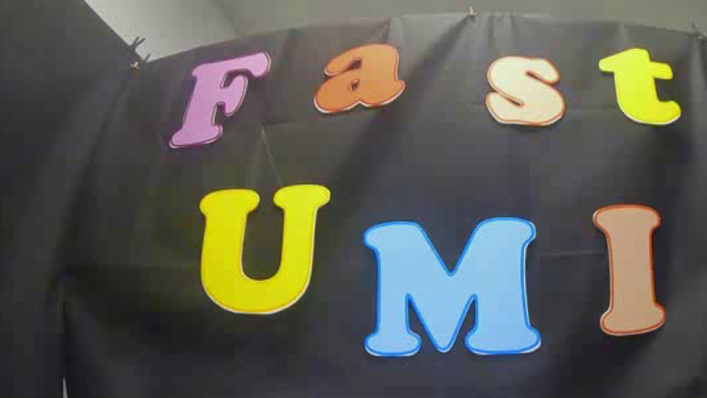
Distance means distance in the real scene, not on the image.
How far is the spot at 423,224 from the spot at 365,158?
220 millimetres.
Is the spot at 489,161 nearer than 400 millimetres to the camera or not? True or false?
False.
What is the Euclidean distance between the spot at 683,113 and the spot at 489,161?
501 millimetres.
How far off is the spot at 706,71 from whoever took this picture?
791 millimetres.
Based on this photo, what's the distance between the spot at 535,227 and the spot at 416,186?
262 millimetres.
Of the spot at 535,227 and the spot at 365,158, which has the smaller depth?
The spot at 535,227.
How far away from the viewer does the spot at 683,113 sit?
783 millimetres.
